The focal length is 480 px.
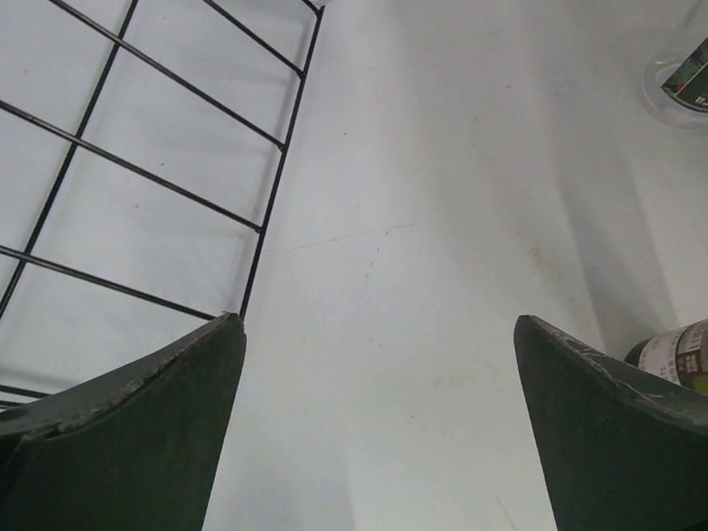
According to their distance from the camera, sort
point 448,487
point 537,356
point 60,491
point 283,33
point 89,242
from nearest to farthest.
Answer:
point 60,491 → point 537,356 → point 448,487 → point 89,242 → point 283,33

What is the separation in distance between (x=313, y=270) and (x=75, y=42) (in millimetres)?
353

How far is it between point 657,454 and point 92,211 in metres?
0.473

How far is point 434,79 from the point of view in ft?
1.616

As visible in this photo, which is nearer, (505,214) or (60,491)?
(60,491)

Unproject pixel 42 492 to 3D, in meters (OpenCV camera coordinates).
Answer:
(-0.041, 0.030, 0.065)

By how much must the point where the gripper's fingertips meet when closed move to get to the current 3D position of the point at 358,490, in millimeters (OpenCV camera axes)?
(-3, 156, 216)

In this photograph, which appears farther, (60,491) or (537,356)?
(537,356)

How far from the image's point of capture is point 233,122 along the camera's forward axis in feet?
1.553

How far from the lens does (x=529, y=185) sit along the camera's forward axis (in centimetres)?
45.2

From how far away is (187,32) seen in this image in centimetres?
50.9

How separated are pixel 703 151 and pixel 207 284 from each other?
0.508 meters

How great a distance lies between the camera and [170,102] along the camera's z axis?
48.1 cm

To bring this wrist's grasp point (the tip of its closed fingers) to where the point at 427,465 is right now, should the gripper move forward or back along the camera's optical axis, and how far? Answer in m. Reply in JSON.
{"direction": "forward", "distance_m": 0.222}

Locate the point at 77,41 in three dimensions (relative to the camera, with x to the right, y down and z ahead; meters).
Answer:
(-0.284, -0.231, 0.505)

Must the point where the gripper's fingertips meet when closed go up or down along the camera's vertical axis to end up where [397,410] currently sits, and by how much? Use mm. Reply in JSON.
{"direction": "down", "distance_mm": 100}

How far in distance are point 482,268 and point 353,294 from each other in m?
0.119

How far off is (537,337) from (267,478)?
30.6 cm

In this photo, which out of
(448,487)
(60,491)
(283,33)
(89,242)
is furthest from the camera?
(283,33)

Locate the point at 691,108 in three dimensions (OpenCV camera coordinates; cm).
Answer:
(33.3, -15.4, 44.5)

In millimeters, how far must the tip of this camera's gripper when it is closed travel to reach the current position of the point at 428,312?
270

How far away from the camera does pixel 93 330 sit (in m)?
0.407

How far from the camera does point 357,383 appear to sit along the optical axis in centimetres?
39.2

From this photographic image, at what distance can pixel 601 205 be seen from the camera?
17.54 inches

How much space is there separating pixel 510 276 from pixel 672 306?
0.495ft

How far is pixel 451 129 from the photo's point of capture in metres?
0.472
